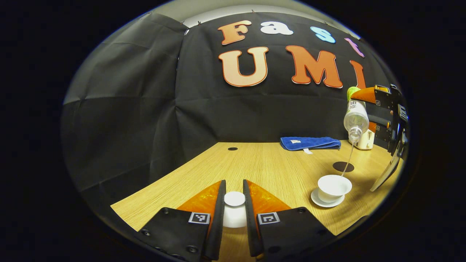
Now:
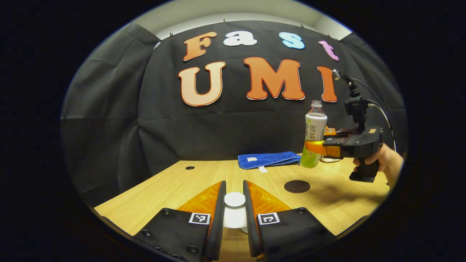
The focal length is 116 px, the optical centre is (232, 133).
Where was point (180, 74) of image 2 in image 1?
[220, 56]
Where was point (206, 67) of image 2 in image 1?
[248, 50]
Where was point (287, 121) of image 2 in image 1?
[327, 107]
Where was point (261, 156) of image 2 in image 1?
[304, 139]
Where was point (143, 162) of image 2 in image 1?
[179, 144]
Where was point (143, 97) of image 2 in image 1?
[180, 78]
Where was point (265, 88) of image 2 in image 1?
[308, 74]
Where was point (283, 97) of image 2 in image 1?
[324, 84]
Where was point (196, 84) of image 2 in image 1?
[240, 66]
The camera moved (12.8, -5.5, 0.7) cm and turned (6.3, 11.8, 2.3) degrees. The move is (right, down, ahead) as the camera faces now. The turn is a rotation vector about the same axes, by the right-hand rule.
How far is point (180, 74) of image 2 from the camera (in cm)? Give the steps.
Match in image 1: (220, 56)
Lens distortion: too large to triangulate
Depth ≈ 66.0 cm
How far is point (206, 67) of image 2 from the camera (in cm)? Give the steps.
Match in image 1: (248, 50)
Lens distortion: too large to triangulate
Depth ≈ 64.7 cm
